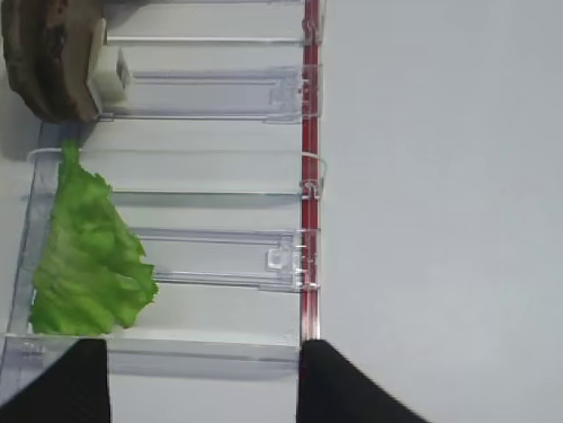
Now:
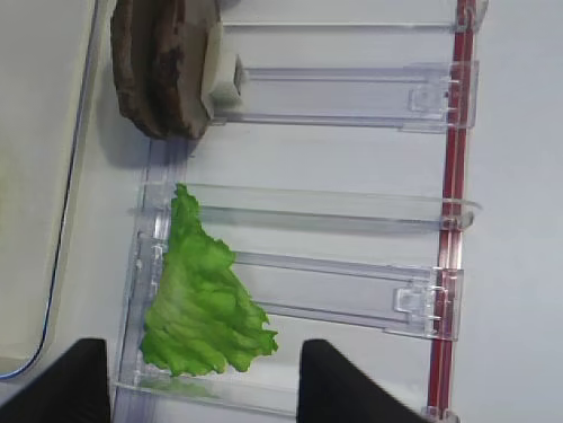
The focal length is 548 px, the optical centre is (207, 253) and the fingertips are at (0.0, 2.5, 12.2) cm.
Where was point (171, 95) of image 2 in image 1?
[56, 66]
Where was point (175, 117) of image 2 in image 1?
[60, 91]
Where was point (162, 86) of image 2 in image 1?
[48, 57]
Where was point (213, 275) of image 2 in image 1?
[92, 210]
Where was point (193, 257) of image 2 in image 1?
[74, 198]
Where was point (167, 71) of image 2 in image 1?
[51, 43]
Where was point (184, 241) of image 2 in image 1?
[66, 188]
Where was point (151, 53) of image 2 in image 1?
[38, 30]
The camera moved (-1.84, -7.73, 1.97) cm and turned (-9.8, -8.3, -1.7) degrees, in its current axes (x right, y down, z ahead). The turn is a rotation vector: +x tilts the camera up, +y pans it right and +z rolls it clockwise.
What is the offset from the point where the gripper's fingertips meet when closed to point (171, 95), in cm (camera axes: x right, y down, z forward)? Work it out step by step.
Match in image 1: (56, 66)
Lens distortion: small
With the camera's turn undone = (56, 66) rotated by (9.8, 8.3, 1.7) degrees = (138, -42)
Parallax in y = -42 - 95 = -137 px
Pixels from centre = -42 - 253 = -295 px
Depth = (focal length · move down - pixels from centre · move ahead) / parallax = (548 · (-7.73) - (-295) · 1.97) / (-137) = (-4236.04 - (-581.15)) / (-137) = -3654.89 / (-137) = 26.7 cm
Right of the camera = (x - centre x) · depth / focal length = (171 - 207) · 26.7 / 548 = -1.8 cm
Down from the camera = (y - centre y) · depth / focal length = (95 - 253) · 26.7 / 548 = -7.7 cm
From the fingertips = (right, down, depth) - fingertips = (-1.8, -7.7, 26.7) - (0.0, 2.5, 12.2) = (-1.8, -10.2, 14.5) cm
Between the fingers? no
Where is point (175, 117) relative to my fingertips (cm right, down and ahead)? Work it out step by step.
Match in image 1: (60, 91)
Lens distortion: small
With the camera's turn undone = (60, 91) rotated by (9.8, 8.3, 1.7) degrees = (142, -15)
Parallax in y = -15 - 117 = -132 px
Pixels from centre = -15 - 253 = -268 px
Depth = (focal length · move down - pixels from centre · move ahead) / parallax = (548 · (-7.73) - (-268) · 1.97) / (-132) = (-4236.04 - (-527.96)) / (-132) = -3708.08 / (-132) = 28.1 cm
Right of the camera = (x - centre x) · depth / focal length = (175 - 207) · 28.1 / 548 = -1.6 cm
Down from the camera = (y - centre y) · depth / focal length = (117 - 253) · 28.1 / 548 = -7.0 cm
From the fingertips = (right, down, depth) - fingertips = (-1.6, -7.0, 28.1) - (0.0, 2.5, 12.2) = (-1.6, -9.5, 15.9) cm
Between the fingers? no
